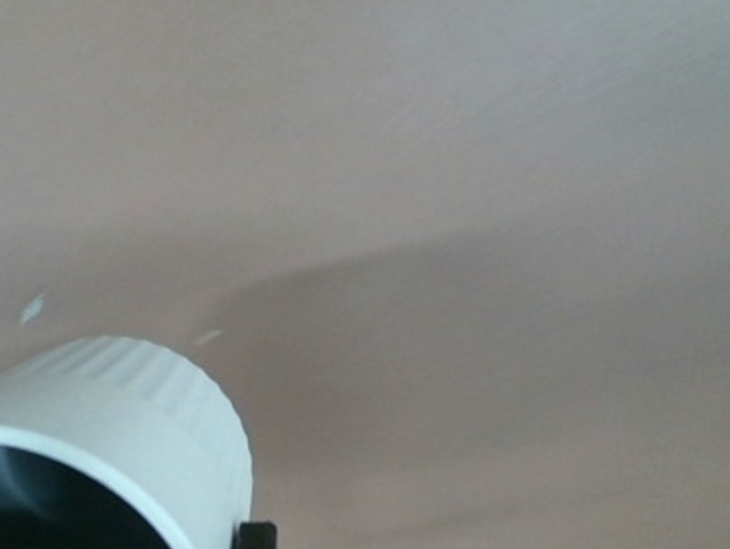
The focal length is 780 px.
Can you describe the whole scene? Most of the view is a plain, slightly blurry brownish-grey surface with a soft shadow across it and a couple of small pale marks. In the lower left is part of a white, rounded object with ridges around its far edge and a dark interior, with a small black piece beside it.
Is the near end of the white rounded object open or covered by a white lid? Not covered by a white lid; it looks dark inside
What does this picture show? A white rounded object with a ribbed edge and a dark interior sits in the lower left corner in front of a plain brownish-grey surface.
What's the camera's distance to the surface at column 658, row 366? approximately 29.1cm
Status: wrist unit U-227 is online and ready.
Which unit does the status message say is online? U-227
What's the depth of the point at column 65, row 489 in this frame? approximately 20.6cm
